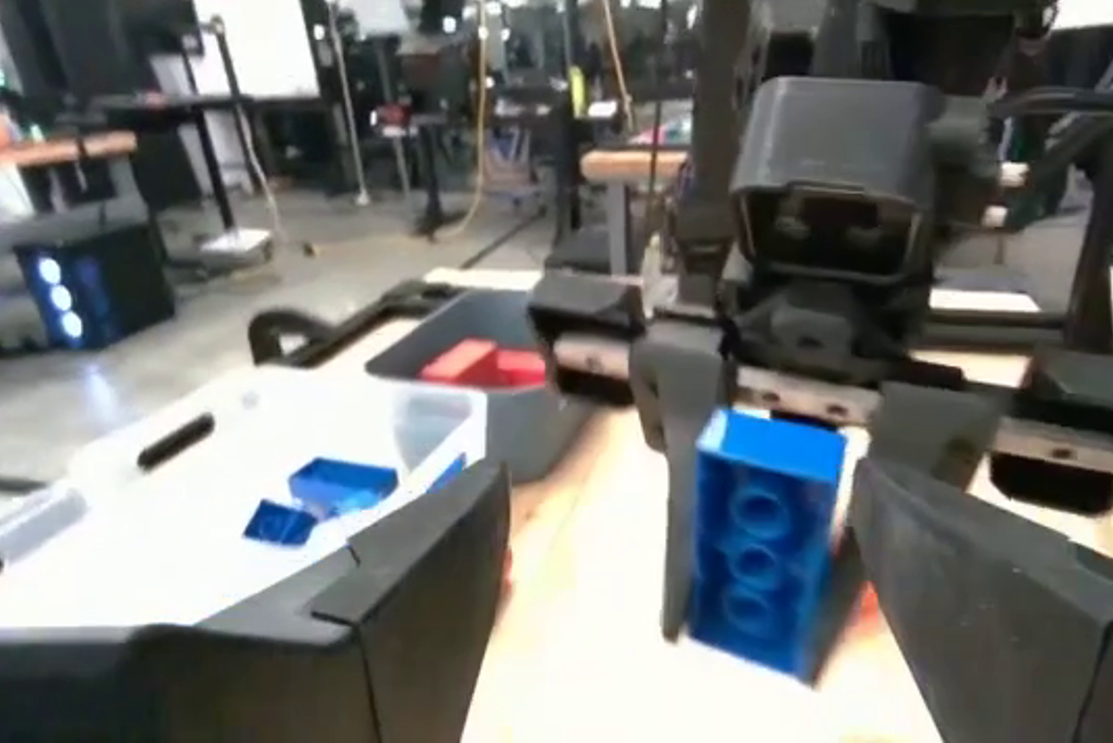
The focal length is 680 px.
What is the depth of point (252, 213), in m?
5.08
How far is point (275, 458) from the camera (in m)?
0.51
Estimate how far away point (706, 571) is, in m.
0.16
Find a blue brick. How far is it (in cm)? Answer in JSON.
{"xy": [766, 460], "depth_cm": 14.0}
